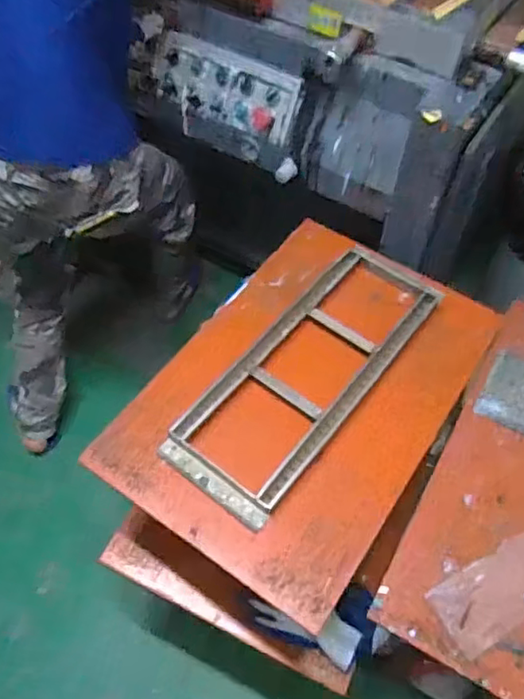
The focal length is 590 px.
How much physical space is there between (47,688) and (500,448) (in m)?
1.062

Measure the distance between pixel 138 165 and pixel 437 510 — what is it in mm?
797

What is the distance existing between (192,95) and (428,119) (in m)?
0.515

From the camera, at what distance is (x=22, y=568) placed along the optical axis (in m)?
1.381

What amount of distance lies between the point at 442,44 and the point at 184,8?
1.644 feet

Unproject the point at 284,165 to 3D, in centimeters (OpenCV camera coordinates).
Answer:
(4.4, -36.4, 117.1)

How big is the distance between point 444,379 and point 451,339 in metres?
0.083

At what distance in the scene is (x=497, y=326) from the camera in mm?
1073

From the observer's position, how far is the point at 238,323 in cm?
106.8

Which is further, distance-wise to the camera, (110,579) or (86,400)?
(86,400)

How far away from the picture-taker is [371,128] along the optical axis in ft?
3.469

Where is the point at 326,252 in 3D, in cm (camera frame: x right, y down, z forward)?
(12.9, -19.3, 118.4)

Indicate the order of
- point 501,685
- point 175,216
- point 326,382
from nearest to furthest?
point 501,685 < point 326,382 < point 175,216

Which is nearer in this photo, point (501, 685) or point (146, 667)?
point (501, 685)

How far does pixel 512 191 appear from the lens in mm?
1467

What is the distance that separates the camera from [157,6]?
1153 mm

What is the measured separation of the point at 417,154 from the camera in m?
1.011

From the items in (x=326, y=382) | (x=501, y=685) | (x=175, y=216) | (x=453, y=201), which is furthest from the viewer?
(x=175, y=216)

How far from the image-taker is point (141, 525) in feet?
3.593

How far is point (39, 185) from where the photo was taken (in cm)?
103.1

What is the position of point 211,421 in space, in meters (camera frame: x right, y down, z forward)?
(-0.080, 0.114, 0.936)

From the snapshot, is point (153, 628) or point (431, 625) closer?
point (431, 625)

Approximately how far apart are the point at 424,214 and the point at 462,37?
280 mm
